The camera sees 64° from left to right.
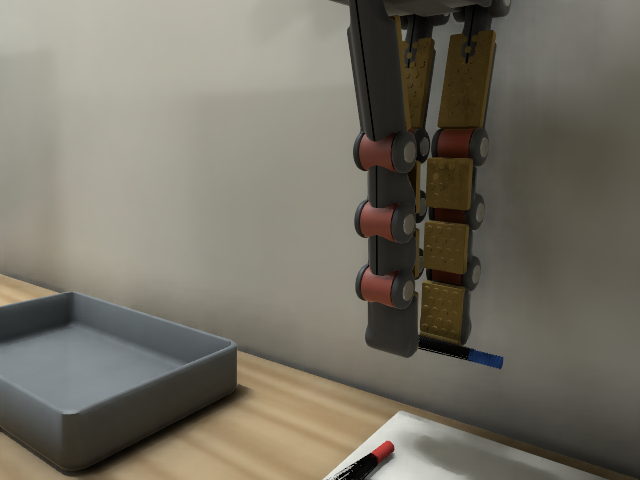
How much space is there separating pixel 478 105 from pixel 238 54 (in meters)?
0.177

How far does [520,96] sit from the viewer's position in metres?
0.229

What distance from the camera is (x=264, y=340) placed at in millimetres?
338

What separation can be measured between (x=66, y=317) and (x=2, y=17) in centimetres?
30.6

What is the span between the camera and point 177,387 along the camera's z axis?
0.806 ft

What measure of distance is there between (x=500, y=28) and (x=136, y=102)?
266 mm

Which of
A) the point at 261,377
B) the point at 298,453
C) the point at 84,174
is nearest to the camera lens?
the point at 298,453

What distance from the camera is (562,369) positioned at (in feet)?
0.767

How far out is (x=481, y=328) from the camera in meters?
0.253

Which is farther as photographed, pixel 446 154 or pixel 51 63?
pixel 51 63

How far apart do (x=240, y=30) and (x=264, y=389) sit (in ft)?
0.713

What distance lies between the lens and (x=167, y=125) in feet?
1.199

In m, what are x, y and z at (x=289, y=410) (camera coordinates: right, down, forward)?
(-0.016, 0.089, 0.265)

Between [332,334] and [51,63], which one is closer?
[332,334]

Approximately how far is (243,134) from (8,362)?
0.654 ft

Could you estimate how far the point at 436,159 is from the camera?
20.3 centimetres

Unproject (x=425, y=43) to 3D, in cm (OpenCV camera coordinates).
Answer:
(4.4, -8.2, 21.4)

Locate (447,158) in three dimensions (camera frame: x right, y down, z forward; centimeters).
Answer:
(5.0, -3.2, 20.0)

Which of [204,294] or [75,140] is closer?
[204,294]

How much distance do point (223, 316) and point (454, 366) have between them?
16.7 cm

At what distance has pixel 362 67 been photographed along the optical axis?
17.1cm

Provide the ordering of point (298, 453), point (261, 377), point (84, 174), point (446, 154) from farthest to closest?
1. point (84, 174)
2. point (261, 377)
3. point (298, 453)
4. point (446, 154)

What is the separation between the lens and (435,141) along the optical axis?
20.7 centimetres
